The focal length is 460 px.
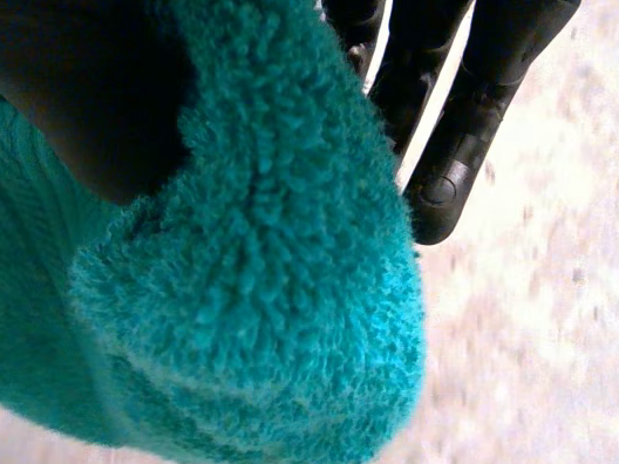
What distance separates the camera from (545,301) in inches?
22.91

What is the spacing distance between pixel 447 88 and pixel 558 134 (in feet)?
0.574

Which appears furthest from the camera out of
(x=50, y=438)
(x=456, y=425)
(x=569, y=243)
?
(x=569, y=243)

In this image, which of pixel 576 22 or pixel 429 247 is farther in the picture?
pixel 576 22

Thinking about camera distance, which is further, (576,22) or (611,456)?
(576,22)

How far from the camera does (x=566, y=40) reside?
28.00 inches

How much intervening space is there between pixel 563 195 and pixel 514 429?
12.27 inches

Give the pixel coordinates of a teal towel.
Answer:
[267,342]

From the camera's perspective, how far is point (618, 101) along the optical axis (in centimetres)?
70.8

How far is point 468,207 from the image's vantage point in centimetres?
58.6

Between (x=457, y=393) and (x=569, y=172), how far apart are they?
13.65 inches

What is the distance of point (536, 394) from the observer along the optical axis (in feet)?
1.792

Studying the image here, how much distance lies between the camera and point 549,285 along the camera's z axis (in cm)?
59.0

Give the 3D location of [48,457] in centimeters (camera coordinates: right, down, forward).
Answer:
(-23.3, 20.2, 39.8)

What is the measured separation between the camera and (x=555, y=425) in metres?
0.543

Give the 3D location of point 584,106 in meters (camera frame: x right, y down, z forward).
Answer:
(0.399, -0.183, 0.687)

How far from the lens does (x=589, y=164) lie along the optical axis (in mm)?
661

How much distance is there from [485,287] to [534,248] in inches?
3.62
